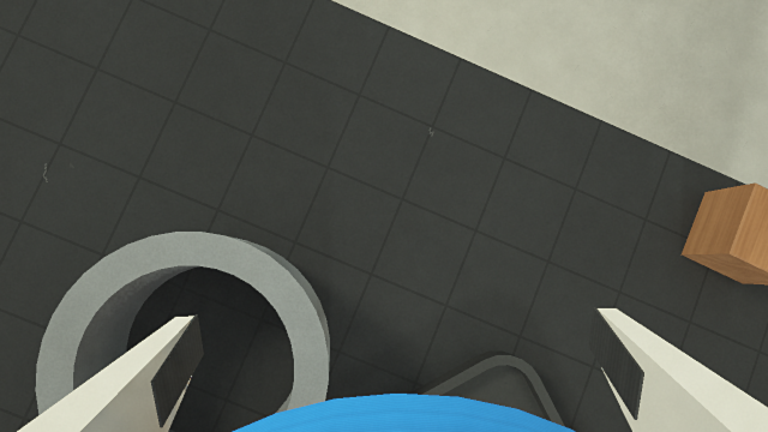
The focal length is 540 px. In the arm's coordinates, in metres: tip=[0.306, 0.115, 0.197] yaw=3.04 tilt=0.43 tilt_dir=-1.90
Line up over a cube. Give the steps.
Cube: at (732, 233)
Where the gripper would land: (367, 299)
Offset right in the image ≈ 0.155 m
Offset up in the image ≈ 0.027 m
Image right, in the arm's axes = (cos(yaw), sin(yaw)) = (cos(3.04), sin(3.04)) = (-0.995, 0.101)
Image up, in the arm's axes = (-sin(yaw), cos(yaw)) = (-0.101, -0.995)
Move = offset right * image right + offset up * image up = 0.155 * (-0.995, 0.101) + 0.027 * (-0.101, -0.995) = (-0.157, -0.011) m
New position = tip + move = (0.306, 0.115) + (-0.157, -0.011) = (0.149, 0.104) m
Distance to move = sqrt((-0.157)^2 + (-0.011)^2) = 0.157 m
Lined up before the move (within 0.02 m)? 0.157 >= 0.02, so no
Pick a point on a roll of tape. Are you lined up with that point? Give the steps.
Roll of tape: at (130, 282)
Where the gripper would land: (367, 299)
Offset right in the image ≈ -0.088 m
Offset up in the image ≈ 0.011 m
Image right, in the arm's axes = (cos(yaw), sin(yaw)) = (cos(3.04), sin(3.04)) = (-0.995, 0.101)
Image up, in the arm's axes = (-sin(yaw), cos(yaw)) = (-0.101, -0.995)
Move = offset right * image right + offset up * image up = -0.088 * (-0.995, 0.101) + 0.011 * (-0.101, -0.995) = (0.086, -0.020) m
New position = tip + move = (0.306, 0.115) + (0.086, -0.020) = (0.392, 0.095) m
Distance to move = sqrt(0.086^2 + (-0.020)^2) = 0.088 m
Lined up (within 0.02 m)? 0.088 >= 0.02, so no
